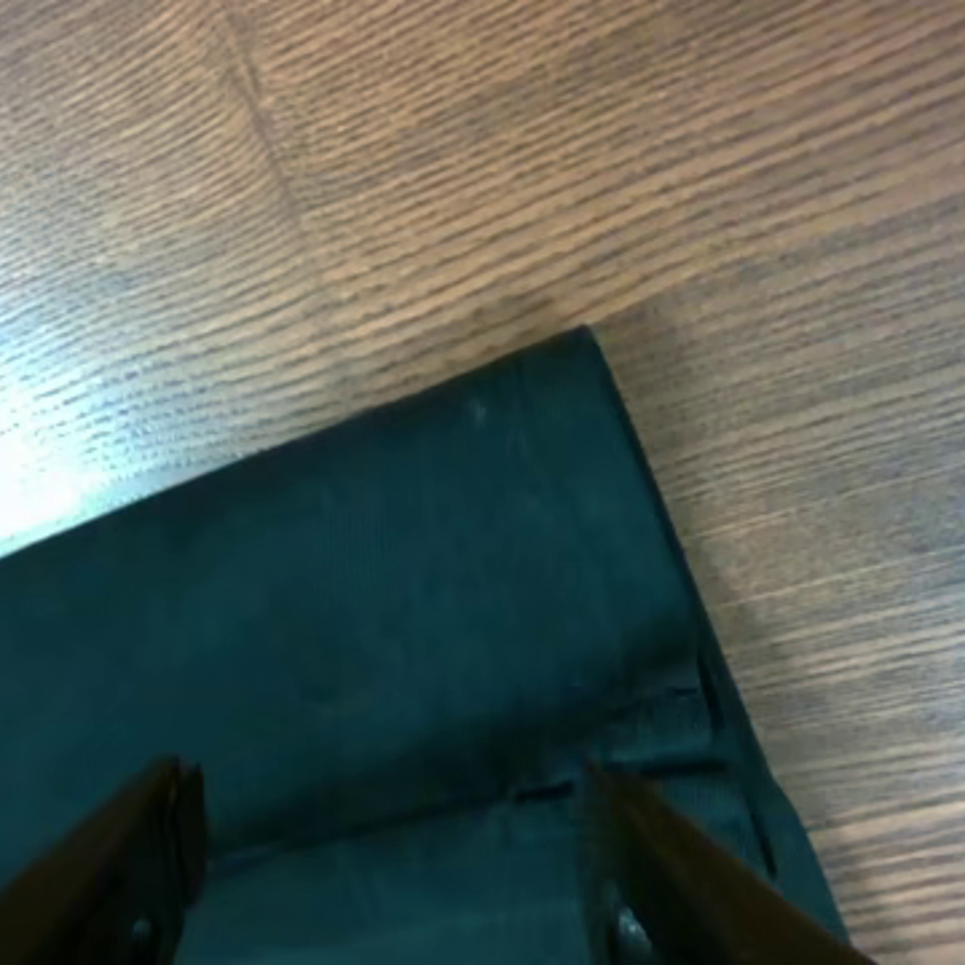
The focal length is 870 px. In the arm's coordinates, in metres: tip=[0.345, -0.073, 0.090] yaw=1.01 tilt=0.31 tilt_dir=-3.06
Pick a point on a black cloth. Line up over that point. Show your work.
Black cloth: at (381, 620)
Spot straight below the gripper: (476, 558)
Gap right in the image ≈ -0.022 m
Gap up in the image ≈ -0.016 m
Image right, in the arm's axes = (cos(yaw), sin(yaw)) = (cos(1.01), sin(1.01)) = (0.532, 0.847)
Image up, in the arm's axes = (-sin(yaw), cos(yaw)) = (-0.847, 0.532)
Move = gap right × image right + gap up × image up = -0.022 × (0.532, 0.847) + (-0.016) × (-0.847, 0.532) = (0.002, -0.027) m
Target = tip + move = (0.345, -0.073) + (0.002, -0.027) = (0.347, -0.100) m
Distance to move = √(0.002² + (-0.027)²) = 0.027 m
Already lined up (within 0.02 m)? 0.027 ≥ 0.02, so no
